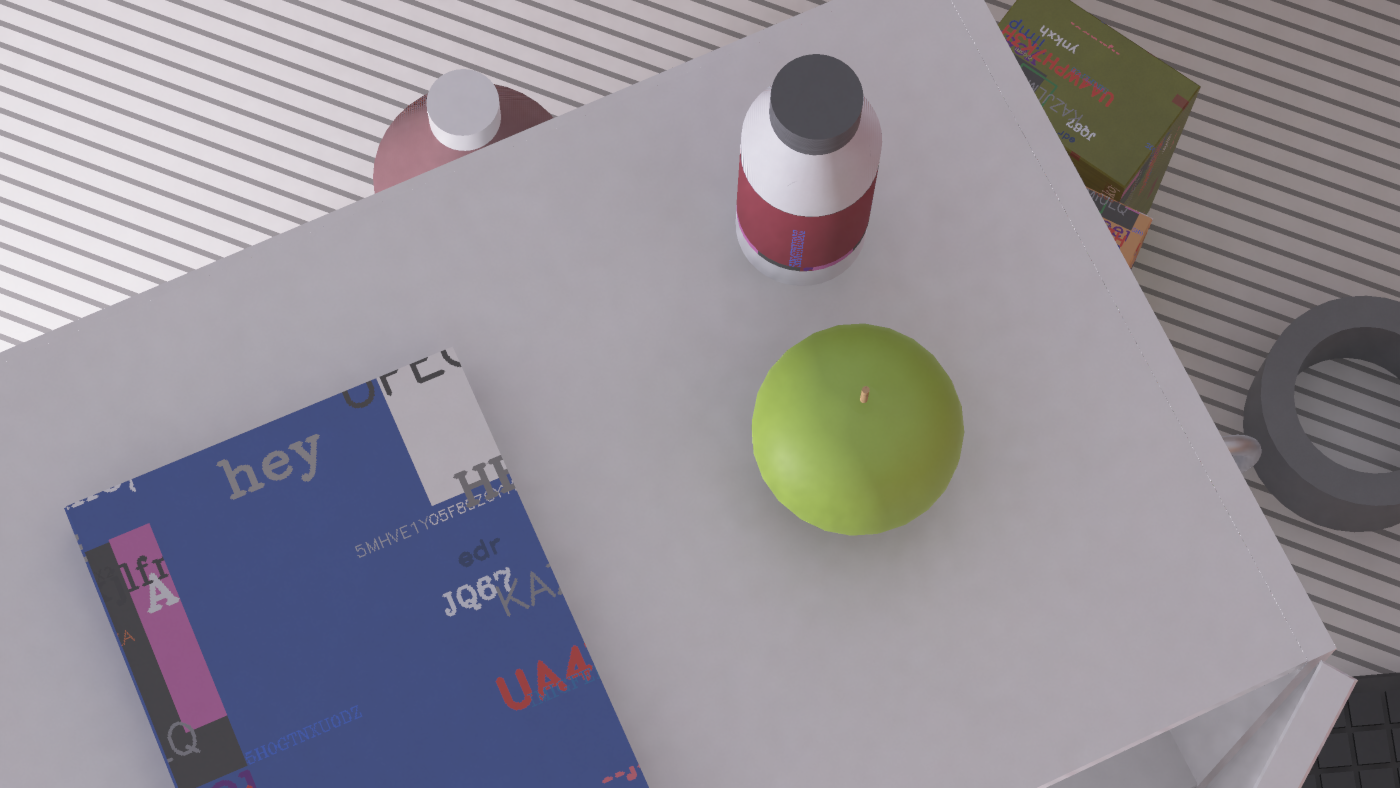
Question: distance from camera to pixel (x=891, y=532)?
Answer: 105.2 cm

Question: Can you measure pixel (x=799, y=638) to the bottle at (x=807, y=172)?
Answer: 16.2 cm

Question: Please report the distance between the lens and the bottle at (x=807, y=172).
Answer: 99.5 cm

